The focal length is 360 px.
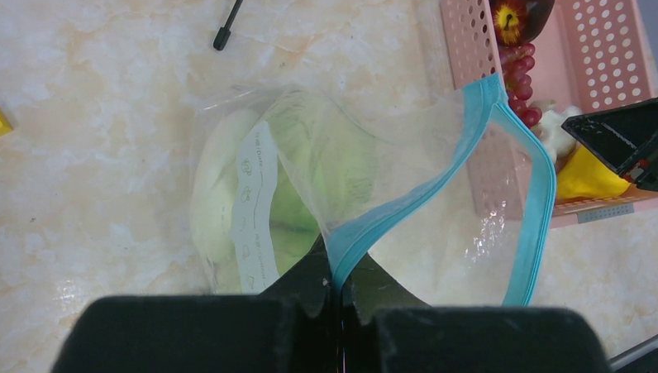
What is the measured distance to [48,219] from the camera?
310mm

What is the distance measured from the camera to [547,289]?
16.84 inches

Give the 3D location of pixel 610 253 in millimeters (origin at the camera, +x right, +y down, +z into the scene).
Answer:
(375, 89, 459)

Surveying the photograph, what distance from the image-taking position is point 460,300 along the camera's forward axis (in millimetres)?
398

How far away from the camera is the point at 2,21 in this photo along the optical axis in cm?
31.8

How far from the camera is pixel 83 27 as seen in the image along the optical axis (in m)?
0.333

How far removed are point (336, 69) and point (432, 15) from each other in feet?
0.486

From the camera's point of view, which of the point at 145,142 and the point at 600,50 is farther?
the point at 600,50

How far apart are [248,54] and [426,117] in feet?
0.669

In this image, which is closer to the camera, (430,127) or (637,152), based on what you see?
(637,152)

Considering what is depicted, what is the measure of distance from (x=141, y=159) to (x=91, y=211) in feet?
0.202

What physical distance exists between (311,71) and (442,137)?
6.43 inches

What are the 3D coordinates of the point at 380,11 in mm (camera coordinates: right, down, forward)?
(60, -203, 411)

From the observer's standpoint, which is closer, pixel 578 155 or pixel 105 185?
pixel 105 185

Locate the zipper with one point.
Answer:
(381, 224)

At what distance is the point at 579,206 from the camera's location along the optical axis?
38.1 centimetres

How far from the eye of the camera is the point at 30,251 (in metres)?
0.304

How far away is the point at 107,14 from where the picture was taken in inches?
13.35
